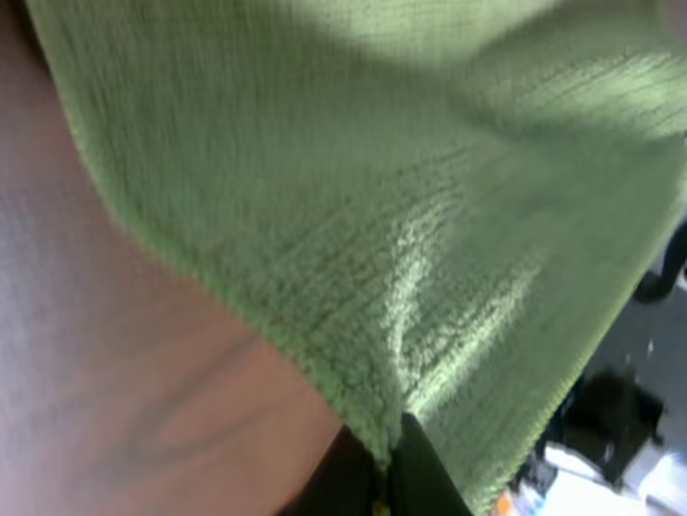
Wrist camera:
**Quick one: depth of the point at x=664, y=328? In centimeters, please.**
283.5 cm

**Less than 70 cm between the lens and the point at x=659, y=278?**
no

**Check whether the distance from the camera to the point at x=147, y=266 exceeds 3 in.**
yes

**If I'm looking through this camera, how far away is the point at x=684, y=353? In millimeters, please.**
2772 mm

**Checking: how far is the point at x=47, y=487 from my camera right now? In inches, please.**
6.1 in

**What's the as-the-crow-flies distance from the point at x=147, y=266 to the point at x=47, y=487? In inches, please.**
3.1 in

